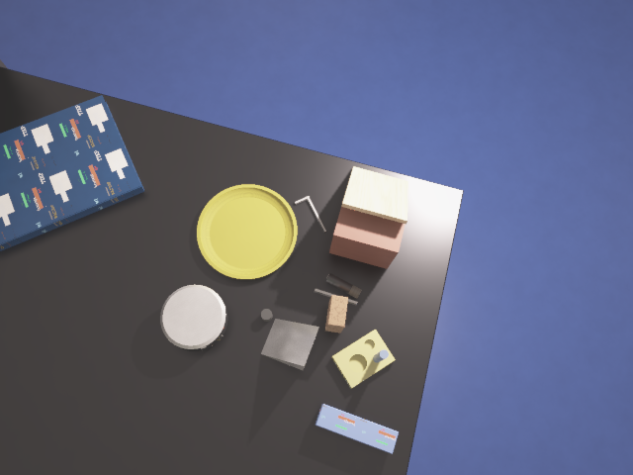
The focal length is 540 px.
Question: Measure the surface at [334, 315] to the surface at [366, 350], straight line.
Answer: Approx. 7.5 cm.

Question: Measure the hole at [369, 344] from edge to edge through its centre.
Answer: Approx. 1.4 cm.

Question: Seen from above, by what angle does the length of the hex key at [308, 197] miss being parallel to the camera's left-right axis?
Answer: Approx. 64°.

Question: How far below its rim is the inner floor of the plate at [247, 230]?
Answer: Approx. 0.8 cm.

